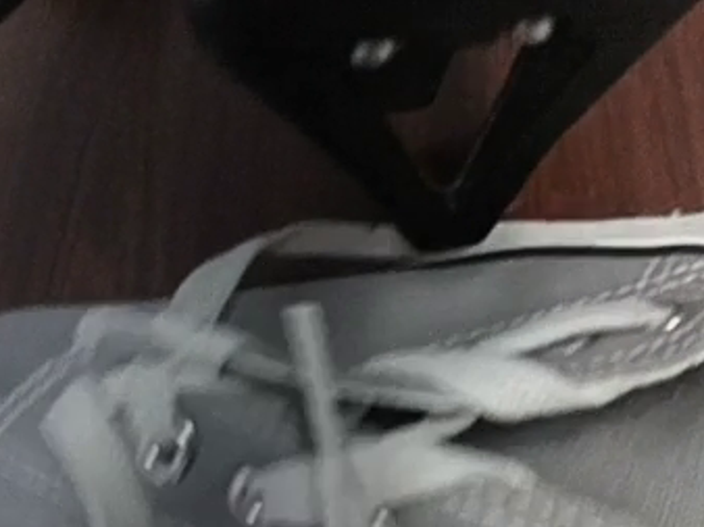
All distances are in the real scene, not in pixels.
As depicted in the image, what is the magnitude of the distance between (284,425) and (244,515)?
0.01 metres

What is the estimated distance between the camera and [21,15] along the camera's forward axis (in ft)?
0.96

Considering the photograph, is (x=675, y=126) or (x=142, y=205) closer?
(x=675, y=126)

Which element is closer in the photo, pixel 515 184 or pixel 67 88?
pixel 515 184

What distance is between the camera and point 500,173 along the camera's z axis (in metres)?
0.12

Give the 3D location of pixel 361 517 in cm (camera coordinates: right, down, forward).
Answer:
(0.1, 3.4, 8.9)

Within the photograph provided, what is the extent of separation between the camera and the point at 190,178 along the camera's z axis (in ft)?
0.67

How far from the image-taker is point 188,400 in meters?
0.09

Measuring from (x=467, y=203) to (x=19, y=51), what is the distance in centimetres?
24.0

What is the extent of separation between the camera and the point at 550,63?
100 mm

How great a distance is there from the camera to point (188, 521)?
0.09 metres

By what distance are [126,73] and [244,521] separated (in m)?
0.19

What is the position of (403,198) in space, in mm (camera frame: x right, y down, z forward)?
(9, -11, 122)

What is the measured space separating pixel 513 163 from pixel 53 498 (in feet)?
0.30

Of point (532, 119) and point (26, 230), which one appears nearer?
point (532, 119)

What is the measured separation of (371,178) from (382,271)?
0.03 metres

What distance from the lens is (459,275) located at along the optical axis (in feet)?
0.46

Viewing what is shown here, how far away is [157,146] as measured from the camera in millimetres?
216

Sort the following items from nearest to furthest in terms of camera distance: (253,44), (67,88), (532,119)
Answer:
(253,44), (532,119), (67,88)

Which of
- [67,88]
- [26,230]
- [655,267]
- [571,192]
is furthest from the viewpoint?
[67,88]

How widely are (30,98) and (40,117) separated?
1.7 cm

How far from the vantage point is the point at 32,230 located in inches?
8.77

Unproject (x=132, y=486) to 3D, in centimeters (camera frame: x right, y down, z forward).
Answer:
(-3.1, 3.1, 9.1)
